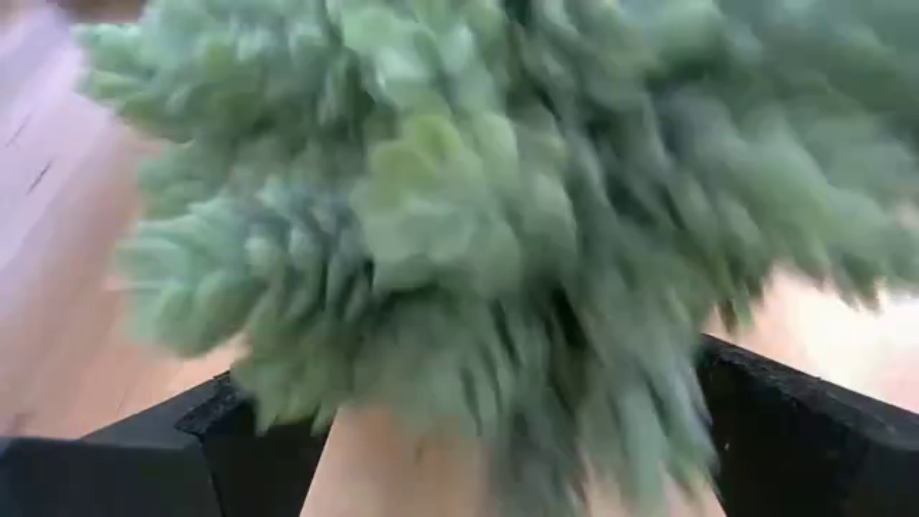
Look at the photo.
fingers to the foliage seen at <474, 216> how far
Something like 54 millimeters.

